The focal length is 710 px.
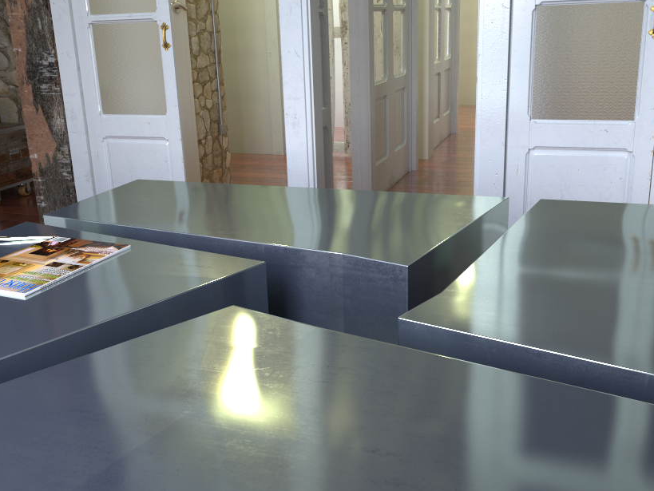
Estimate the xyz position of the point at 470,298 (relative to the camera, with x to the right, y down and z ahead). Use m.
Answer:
(0.25, 0.09, 1.23)

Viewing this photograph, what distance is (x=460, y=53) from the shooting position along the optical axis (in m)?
8.82

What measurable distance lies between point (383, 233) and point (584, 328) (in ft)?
1.94

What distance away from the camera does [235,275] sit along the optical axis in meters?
1.39

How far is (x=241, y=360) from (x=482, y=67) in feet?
6.42

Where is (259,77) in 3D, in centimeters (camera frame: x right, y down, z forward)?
(-58, -144, 601)

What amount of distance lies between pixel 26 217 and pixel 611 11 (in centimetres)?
353

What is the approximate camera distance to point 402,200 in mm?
1876

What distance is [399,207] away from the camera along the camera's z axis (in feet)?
5.95

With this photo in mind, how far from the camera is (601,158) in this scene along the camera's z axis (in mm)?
2631

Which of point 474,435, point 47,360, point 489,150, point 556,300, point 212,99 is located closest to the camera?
point 474,435

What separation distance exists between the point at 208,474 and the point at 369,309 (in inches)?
29.3

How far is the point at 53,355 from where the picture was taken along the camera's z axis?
1.13 metres

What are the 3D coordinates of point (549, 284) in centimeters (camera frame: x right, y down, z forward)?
(40, 7, 127)

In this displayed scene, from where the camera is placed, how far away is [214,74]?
4.71 metres

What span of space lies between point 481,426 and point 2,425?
591mm

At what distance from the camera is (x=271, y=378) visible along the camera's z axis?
98cm

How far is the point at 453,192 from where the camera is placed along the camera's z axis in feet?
15.2

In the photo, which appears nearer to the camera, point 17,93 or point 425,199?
point 425,199

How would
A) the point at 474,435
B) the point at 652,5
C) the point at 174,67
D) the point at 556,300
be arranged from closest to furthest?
the point at 474,435 < the point at 556,300 < the point at 652,5 < the point at 174,67

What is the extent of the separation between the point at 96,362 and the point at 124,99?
2.44 m

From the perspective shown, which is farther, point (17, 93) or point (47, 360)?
point (17, 93)

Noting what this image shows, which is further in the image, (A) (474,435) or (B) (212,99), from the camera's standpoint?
(B) (212,99)
